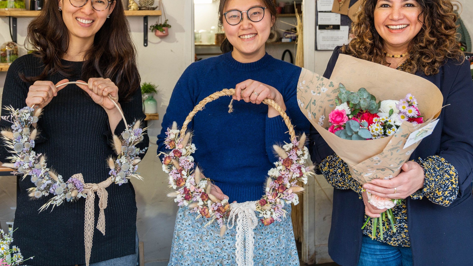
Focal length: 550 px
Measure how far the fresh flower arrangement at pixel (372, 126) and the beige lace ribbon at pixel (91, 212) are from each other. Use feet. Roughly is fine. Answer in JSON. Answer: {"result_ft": 3}
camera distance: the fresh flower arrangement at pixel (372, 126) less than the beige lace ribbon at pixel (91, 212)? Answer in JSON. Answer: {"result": true}
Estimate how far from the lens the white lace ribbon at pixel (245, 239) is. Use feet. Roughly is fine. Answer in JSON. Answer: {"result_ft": 5}
